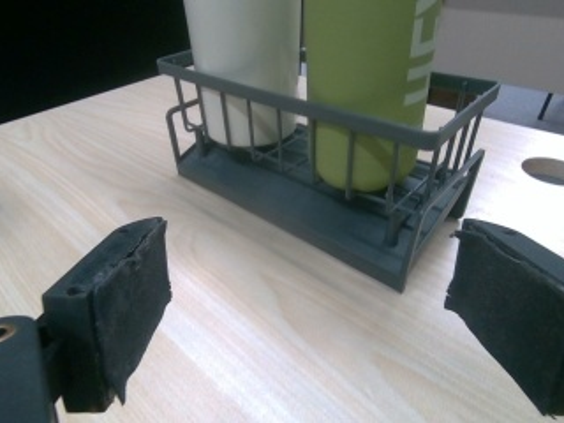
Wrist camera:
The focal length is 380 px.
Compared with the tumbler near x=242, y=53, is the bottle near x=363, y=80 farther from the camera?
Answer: No
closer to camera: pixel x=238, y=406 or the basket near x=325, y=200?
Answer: Pixel x=238, y=406 is nearer the lens.
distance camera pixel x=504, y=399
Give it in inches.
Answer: It's roughly 7.1 inches from the lens.
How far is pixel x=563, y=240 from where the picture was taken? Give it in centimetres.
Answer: Somewhere near 26.7 centimetres.
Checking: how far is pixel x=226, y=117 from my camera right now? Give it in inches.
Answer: It's 11.0 inches away.
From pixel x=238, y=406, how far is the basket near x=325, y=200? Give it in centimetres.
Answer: Around 15.0 centimetres.
